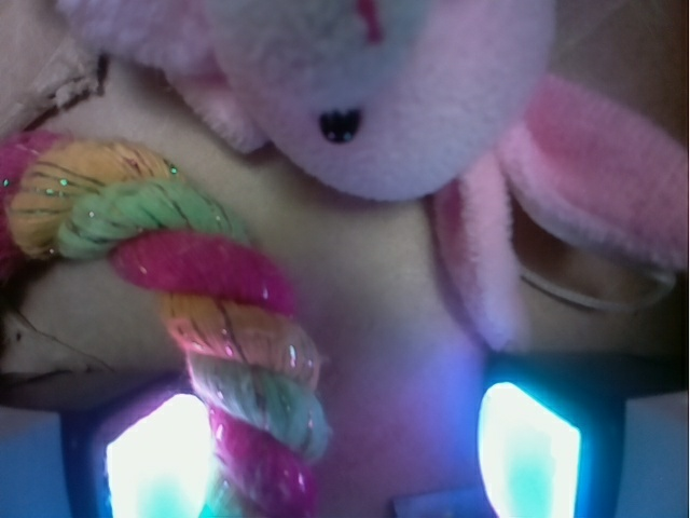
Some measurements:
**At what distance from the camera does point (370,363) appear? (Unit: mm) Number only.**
83

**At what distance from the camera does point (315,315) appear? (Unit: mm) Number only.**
84

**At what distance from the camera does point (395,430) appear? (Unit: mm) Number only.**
84

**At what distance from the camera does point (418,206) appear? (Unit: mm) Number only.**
82

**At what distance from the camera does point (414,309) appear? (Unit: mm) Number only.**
83

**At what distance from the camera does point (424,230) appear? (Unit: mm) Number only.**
83

